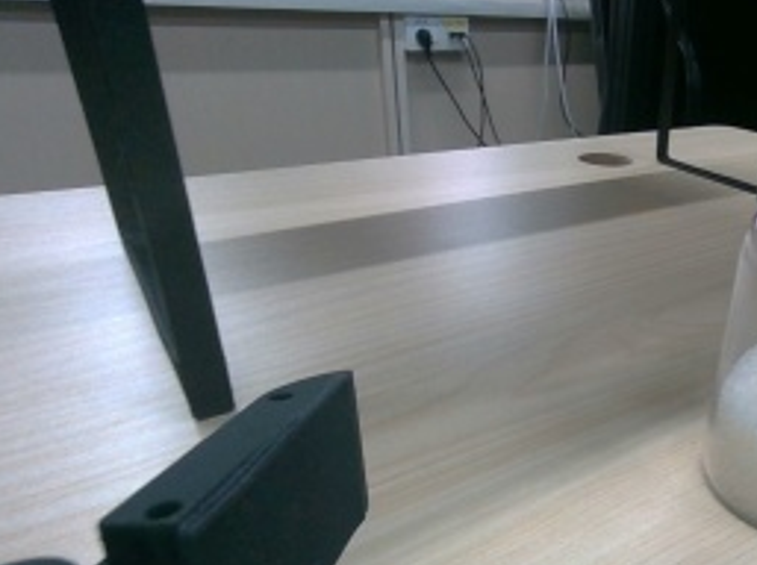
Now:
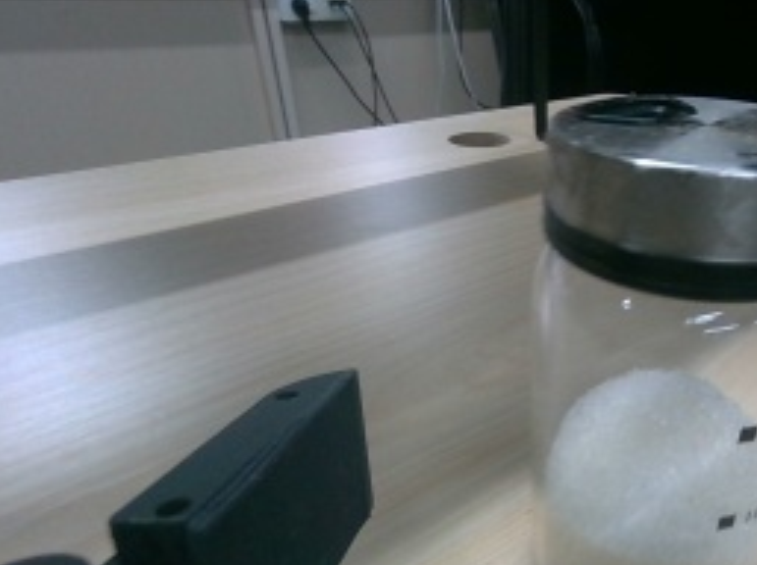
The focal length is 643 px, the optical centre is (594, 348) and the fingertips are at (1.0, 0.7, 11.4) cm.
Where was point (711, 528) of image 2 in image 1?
out of view
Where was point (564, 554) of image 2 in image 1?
[737, 455]
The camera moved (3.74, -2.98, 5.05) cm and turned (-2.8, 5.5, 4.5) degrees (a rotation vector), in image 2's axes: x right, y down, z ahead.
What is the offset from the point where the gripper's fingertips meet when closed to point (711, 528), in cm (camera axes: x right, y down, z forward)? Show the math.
Same point in image 1: out of view, so can't triangulate
Estimated depth ≈ 14.3 cm
Right of the camera = (x - centre x) * depth / focal length = (711 - 594) * 14.3 / 643 = 2.6 cm
Down from the camera = (y - centre y) * depth / focal length = (528 - 348) * 14.3 / 643 = 4.0 cm
Offset = (right, down, depth) - fingertips = (2.6, 4.0, 14.3) - (1.0, 0.7, 11.4) = (1.6, 3.3, 2.9) cm
If I closed now, would that point be between the fingertips? no
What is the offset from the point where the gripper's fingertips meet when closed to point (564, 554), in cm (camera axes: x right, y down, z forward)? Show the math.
Same point in image 1: (737, 455)
Lens distortion: small
Without the rotation = (737, 455) rotated by (2.8, -5.5, -4.5) degrees = (679, 413)
Shift in y = 413 - 554 = -141 px
Pixels from centre = 413 - 348 = 65 px
Depth = (focal length * move down - pixels from centre * move ahead) / shift = (643 * (-2.98) - 65 * 5.05) / (-141) = (-1916.14 - 328.25) / (-141) = -2244.39 / (-141) = 15.9 cm
Right of the camera = (x - centre x) * depth / focal length = (564 - 594) * 15.9 / 643 = -0.7 cm
Down from the camera = (y - centre y) * depth / focal length = (554 - 348) * 15.9 / 643 = 5.1 cm
Offset = (right, down, depth) - fingertips = (-0.7, 5.1, 15.9) - (1.0, 0.7, 11.4) = (-1.7, 4.4, 4.5) cm
If I closed now, would that point be between the fingertips? no
